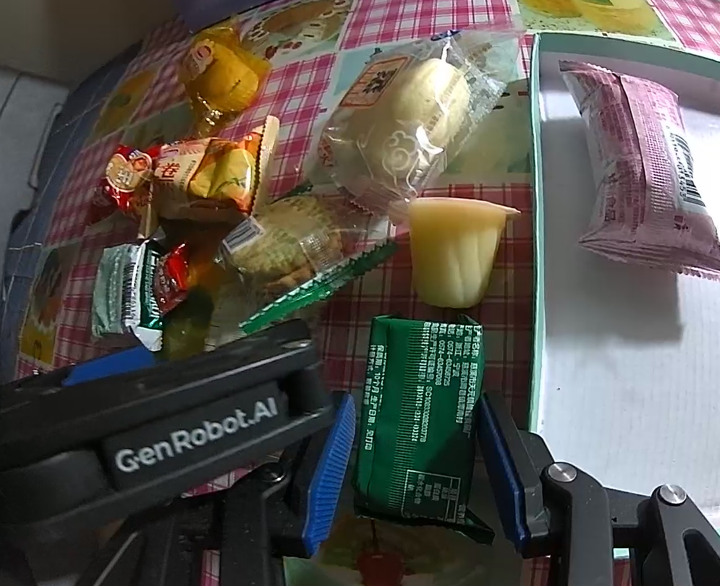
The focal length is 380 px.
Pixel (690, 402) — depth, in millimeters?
103 mm

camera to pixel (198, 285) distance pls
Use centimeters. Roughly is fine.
21 cm

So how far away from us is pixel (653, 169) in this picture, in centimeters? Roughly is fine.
10 cm

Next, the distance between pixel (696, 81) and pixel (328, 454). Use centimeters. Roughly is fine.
25 cm

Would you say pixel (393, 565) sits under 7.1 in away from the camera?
yep

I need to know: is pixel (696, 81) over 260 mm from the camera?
nope

